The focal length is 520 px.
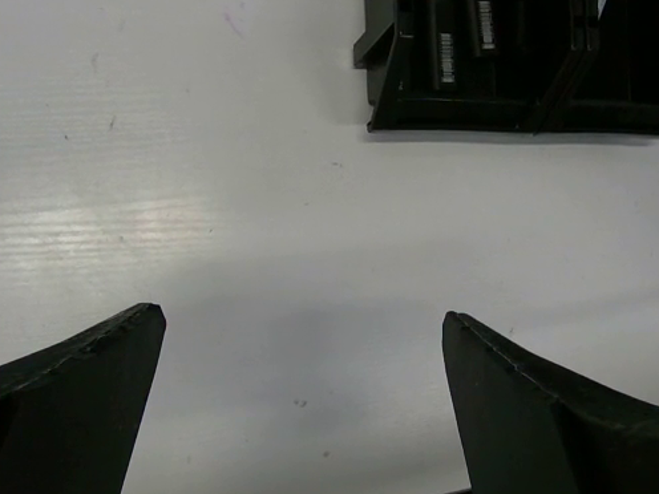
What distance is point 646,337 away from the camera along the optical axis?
1.373 feet

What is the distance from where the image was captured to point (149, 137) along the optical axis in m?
0.321

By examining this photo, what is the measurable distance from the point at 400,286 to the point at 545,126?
0.484ft

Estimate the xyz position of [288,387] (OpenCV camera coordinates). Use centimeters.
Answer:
(-2.7, 9.2, 34.1)

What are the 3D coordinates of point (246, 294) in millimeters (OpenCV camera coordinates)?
(-54, 30, 335)

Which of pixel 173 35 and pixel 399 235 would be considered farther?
pixel 399 235

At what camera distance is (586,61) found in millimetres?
324

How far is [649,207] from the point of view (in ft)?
1.383

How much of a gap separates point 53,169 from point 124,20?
101 millimetres

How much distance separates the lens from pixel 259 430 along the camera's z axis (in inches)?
13.19

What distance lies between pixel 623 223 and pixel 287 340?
0.282 metres

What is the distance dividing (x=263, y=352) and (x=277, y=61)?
0.624 feet

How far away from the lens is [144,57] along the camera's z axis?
1.055 ft

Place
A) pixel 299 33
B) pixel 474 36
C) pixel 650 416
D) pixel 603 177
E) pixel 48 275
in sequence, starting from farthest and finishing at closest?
pixel 603 177
pixel 474 36
pixel 299 33
pixel 48 275
pixel 650 416

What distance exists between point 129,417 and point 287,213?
227 mm

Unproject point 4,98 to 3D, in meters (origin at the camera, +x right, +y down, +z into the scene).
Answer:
(-0.189, -0.086, 0.300)

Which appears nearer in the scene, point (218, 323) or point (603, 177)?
point (218, 323)

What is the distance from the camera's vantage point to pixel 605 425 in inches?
2.65

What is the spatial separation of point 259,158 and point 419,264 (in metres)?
0.131

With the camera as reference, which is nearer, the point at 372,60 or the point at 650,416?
the point at 650,416

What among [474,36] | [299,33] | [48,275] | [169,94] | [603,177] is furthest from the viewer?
[603,177]

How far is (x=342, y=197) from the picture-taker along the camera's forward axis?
35.3cm

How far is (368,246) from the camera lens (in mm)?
358
